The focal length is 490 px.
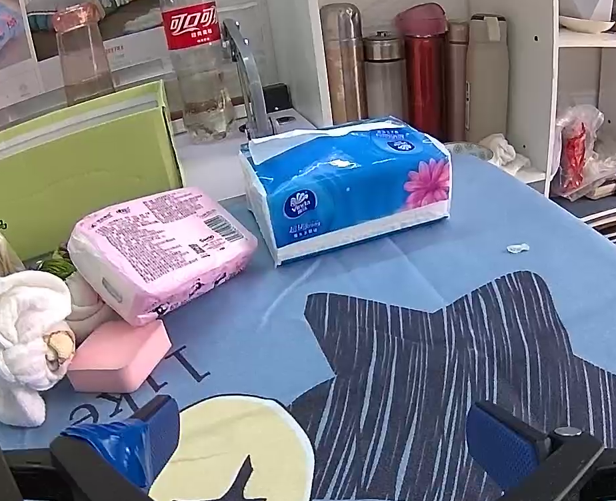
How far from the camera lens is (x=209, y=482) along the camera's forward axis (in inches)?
7.85

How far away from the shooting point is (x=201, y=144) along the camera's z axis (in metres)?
0.548

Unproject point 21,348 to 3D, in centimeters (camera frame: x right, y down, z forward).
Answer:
(-14.4, 4.7, 21.7)

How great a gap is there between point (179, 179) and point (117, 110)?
6.51 inches

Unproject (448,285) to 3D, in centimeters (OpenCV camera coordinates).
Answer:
(8.6, 2.1, 29.8)

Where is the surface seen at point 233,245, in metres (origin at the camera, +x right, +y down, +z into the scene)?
(-0.047, -0.004, 0.314)

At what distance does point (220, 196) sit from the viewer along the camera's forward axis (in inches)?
16.59

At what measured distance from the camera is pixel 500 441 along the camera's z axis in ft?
0.342

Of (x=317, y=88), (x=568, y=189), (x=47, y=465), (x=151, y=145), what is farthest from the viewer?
(x=568, y=189)

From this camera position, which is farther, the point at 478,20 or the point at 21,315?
the point at 478,20

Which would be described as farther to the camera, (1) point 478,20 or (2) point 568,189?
(2) point 568,189

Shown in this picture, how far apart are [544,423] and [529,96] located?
563mm

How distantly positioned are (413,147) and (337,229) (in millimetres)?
79

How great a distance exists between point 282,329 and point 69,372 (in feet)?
0.409

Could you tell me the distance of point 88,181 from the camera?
357 mm

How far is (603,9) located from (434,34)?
0.270 m

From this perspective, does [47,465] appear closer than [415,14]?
Yes

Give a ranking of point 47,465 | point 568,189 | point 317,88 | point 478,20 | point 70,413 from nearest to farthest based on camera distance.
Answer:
point 47,465
point 70,413
point 317,88
point 478,20
point 568,189

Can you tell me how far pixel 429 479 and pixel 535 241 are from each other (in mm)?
205

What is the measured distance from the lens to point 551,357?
233 mm

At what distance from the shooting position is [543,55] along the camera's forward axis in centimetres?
57.8

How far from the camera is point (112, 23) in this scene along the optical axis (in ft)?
1.869

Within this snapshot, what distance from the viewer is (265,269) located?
1.105 ft
